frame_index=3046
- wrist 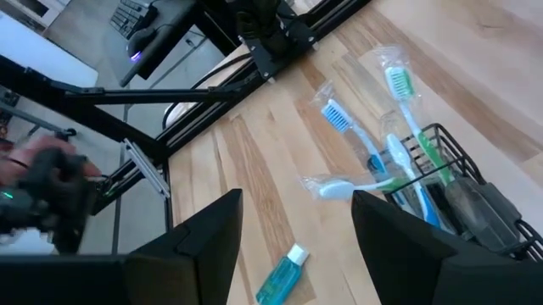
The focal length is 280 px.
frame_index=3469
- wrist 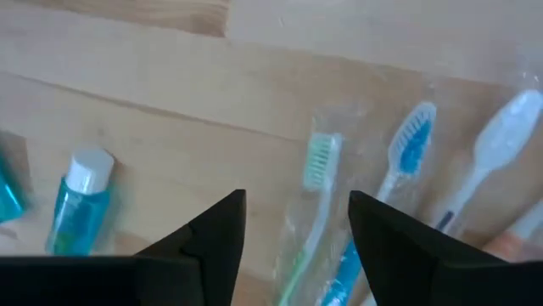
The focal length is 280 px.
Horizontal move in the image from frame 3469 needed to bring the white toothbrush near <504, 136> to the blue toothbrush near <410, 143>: left.
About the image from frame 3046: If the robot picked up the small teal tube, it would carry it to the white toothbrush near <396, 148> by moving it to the right in the frame.
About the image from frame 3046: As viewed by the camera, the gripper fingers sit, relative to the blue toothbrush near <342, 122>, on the left.
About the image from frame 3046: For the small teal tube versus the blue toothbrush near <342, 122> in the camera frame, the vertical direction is down.
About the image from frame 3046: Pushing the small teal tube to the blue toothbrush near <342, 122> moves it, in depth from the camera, closer
